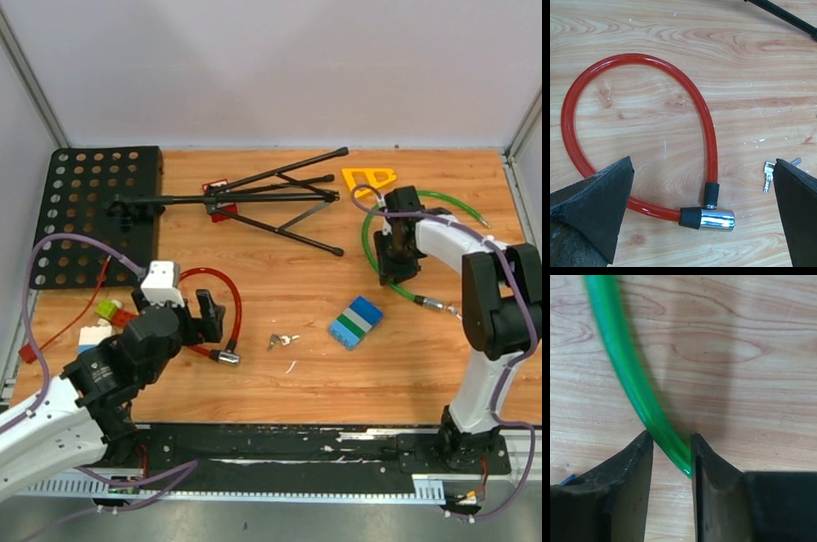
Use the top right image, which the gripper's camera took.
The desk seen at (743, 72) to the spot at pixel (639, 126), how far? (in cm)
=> 16.9 centimetres.
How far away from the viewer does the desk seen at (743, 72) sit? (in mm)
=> 346 millimetres.
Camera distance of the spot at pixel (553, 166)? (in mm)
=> 268 millimetres.
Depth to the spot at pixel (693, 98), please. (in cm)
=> 31.5 centimetres.
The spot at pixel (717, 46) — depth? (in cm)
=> 34.9 centimetres.
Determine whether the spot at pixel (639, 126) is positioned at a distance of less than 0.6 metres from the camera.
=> Yes.
